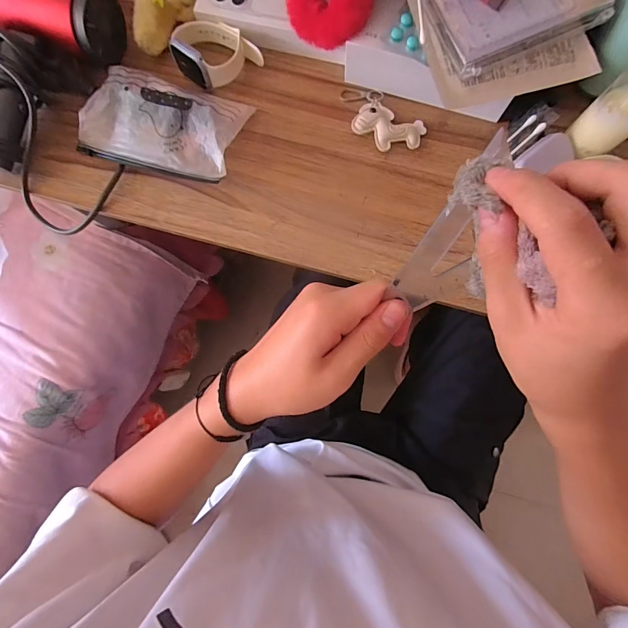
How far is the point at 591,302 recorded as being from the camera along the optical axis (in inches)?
5.33

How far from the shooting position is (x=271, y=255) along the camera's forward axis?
14.16 inches

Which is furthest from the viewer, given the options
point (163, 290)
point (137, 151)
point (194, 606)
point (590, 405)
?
point (163, 290)

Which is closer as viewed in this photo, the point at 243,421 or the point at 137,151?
the point at 243,421

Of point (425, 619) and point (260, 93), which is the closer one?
point (425, 619)

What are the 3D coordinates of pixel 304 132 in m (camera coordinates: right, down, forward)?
(-0.010, -0.191, 0.378)

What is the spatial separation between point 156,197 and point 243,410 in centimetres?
26.1

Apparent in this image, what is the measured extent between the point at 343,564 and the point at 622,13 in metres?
0.503

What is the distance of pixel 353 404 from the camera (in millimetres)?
588

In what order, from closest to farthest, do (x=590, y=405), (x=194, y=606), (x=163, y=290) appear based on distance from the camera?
(x=590, y=405), (x=194, y=606), (x=163, y=290)

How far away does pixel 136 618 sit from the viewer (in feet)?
0.665

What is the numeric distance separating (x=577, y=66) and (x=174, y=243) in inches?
23.45

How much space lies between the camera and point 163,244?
635 millimetres

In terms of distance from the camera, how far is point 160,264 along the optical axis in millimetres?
638

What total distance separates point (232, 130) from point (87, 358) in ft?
1.420

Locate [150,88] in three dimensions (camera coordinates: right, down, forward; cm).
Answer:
(-16.5, -22.8, 36.4)

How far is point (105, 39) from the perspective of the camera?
0.376 metres

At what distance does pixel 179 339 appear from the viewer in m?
0.837

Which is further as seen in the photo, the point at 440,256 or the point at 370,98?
the point at 370,98

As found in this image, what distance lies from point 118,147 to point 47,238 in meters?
0.296

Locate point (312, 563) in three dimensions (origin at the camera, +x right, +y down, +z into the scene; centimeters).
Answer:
(-0.1, 18.3, 26.3)

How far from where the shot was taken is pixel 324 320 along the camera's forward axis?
0.677ft

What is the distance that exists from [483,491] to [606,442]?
375 millimetres
